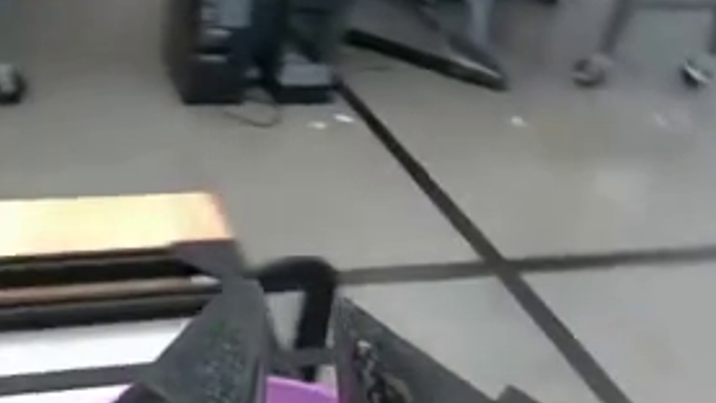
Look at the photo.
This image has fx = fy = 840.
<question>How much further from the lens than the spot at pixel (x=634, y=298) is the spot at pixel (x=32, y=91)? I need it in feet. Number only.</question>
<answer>1.2</answer>
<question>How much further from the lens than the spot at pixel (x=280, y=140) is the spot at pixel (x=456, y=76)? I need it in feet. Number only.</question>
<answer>2.3</answer>
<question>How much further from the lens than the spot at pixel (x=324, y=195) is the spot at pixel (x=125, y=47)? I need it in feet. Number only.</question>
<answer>2.1</answer>
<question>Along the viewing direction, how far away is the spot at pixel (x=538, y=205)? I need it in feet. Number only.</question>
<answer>8.4</answer>
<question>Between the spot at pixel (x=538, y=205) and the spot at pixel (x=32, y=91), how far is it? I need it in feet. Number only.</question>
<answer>5.3</answer>
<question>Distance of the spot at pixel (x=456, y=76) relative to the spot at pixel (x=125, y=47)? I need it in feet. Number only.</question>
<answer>4.2</answer>
